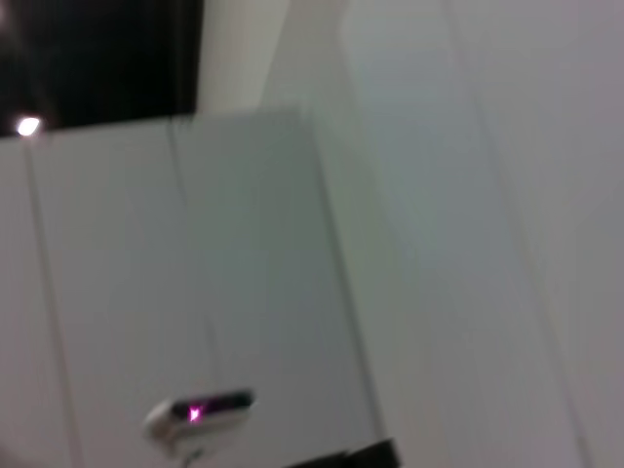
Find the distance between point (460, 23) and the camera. Point (460, 23) has a depth from the camera of 31.3 in.
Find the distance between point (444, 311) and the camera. Point (444, 311) has a depth from the camera of 41.3 in.
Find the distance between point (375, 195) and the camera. Point (375, 195) has a depth from the camera of 48.8 in.
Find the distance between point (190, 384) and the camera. Point (190, 384) has a depth from the camera of 60.5 in.
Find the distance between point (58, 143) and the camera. Point (58, 143) has a depth from the camera of 61.5 in.
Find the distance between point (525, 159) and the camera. Point (525, 159) has a depth from the camera of 28.8 in.
